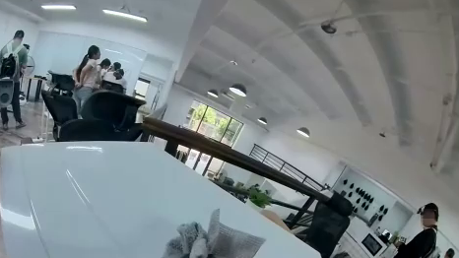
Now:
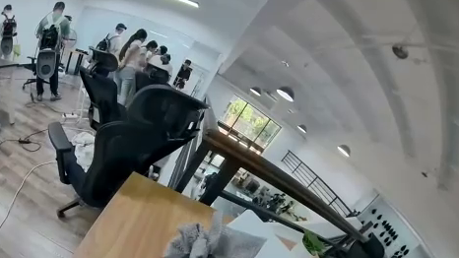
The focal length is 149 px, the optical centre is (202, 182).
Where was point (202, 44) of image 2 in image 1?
[155, 56]
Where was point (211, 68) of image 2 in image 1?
[167, 78]
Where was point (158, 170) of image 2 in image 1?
hidden
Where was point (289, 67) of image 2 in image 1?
[239, 66]
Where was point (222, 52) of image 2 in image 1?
[174, 61]
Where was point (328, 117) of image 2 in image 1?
[284, 106]
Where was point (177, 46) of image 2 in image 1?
[132, 61]
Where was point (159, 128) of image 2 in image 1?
[106, 123]
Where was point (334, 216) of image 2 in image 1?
[285, 178]
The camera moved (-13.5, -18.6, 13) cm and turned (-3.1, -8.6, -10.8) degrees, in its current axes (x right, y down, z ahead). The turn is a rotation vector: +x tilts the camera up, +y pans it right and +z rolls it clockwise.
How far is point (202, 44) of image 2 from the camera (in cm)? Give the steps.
In image 1: (155, 56)
Lens distortion: too large to triangulate
Depth ≈ 363.2 cm
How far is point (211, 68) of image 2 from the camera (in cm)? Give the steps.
In image 1: (167, 78)
Lens distortion: too large to triangulate
Depth ≈ 424.1 cm
